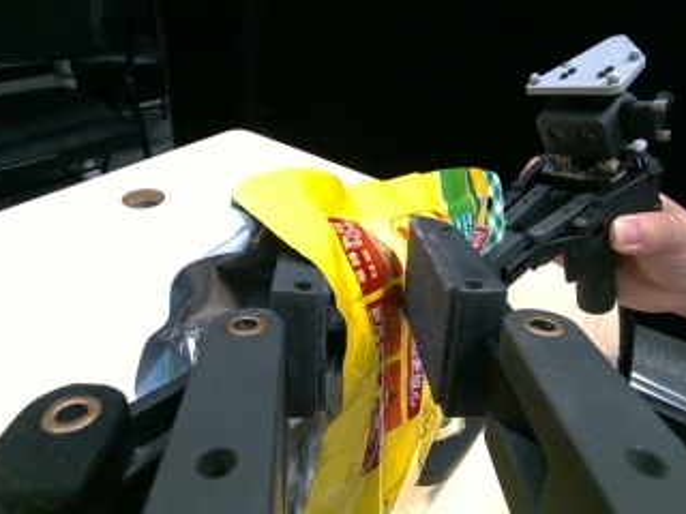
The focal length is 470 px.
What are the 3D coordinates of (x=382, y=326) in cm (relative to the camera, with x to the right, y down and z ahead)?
(1.0, 1.7, 11.4)

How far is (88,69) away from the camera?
1.578 m

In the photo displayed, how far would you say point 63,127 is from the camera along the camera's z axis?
1.163m

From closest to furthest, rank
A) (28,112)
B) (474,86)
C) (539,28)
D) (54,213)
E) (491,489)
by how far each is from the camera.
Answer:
1. (491,489)
2. (54,213)
3. (539,28)
4. (474,86)
5. (28,112)

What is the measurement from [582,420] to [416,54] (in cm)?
117.8

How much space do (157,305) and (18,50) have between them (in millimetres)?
903

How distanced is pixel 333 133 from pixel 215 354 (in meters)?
1.345

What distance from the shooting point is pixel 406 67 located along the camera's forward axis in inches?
44.87

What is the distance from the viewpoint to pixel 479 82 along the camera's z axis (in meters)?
1.048

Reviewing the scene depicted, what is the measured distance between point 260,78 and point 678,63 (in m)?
1.078

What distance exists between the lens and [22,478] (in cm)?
4.8

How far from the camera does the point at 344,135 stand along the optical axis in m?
1.339

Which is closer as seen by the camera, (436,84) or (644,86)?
(644,86)

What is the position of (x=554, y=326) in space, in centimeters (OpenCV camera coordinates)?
(3.4, 1.1, 7.5)

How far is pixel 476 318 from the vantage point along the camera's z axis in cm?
8.0

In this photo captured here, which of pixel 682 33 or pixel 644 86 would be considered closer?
pixel 682 33

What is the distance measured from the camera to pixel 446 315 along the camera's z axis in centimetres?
8.1

